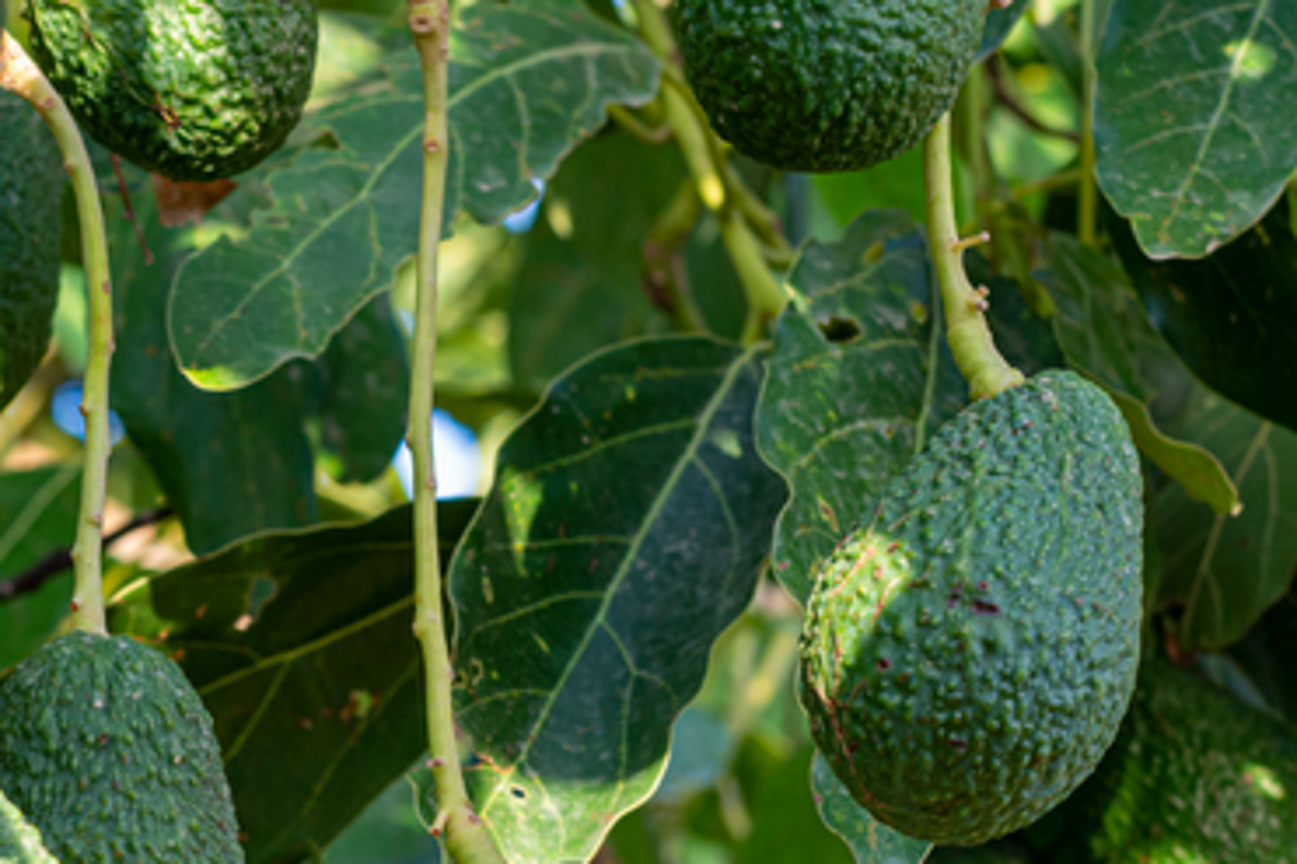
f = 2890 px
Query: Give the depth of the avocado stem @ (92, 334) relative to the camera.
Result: 67.3 centimetres
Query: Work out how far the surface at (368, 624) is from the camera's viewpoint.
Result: 82.3 centimetres
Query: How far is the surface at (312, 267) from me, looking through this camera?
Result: 75.5 centimetres
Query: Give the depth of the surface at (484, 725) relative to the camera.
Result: 74.3 centimetres
